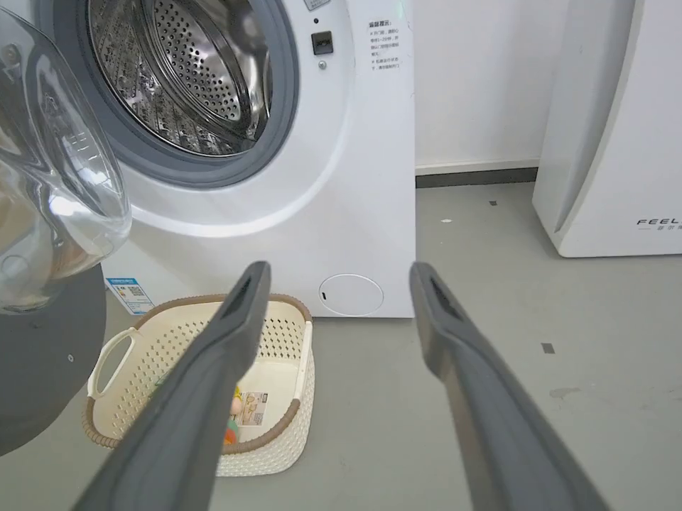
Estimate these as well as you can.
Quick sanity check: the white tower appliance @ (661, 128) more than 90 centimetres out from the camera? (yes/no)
No
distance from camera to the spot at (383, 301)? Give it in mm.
613 millimetres
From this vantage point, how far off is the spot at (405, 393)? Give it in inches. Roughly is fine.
22 inches
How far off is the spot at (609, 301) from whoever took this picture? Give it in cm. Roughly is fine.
64 centimetres
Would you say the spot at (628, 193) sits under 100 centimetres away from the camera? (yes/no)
Yes
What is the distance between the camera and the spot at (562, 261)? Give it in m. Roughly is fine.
0.73 metres
